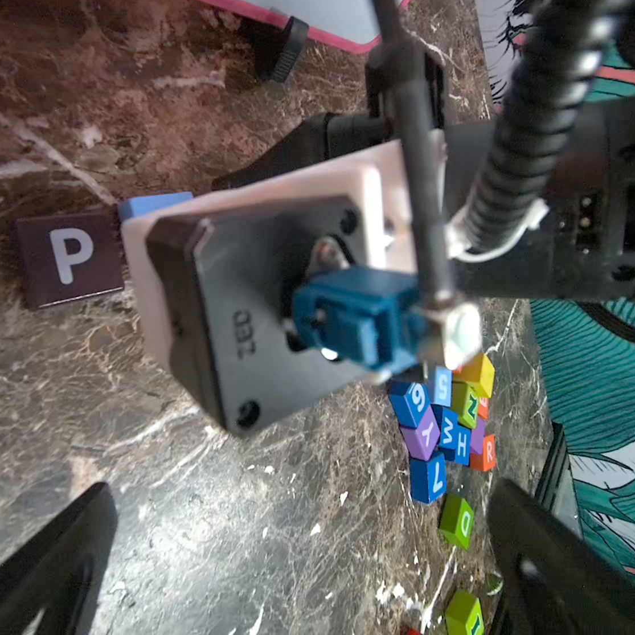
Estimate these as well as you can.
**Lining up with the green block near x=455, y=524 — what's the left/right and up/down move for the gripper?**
Roughly 132 mm to the right and 227 mm down.

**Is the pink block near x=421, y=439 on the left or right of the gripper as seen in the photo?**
It's right for the pink block near x=421, y=439.

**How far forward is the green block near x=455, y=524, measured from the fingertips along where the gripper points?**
I'd say 139 mm.

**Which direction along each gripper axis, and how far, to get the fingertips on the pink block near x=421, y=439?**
Measured from the fingertips in the gripper frame, the pink block near x=421, y=439 lies 92 mm to the right, 141 mm down and 146 mm forward.

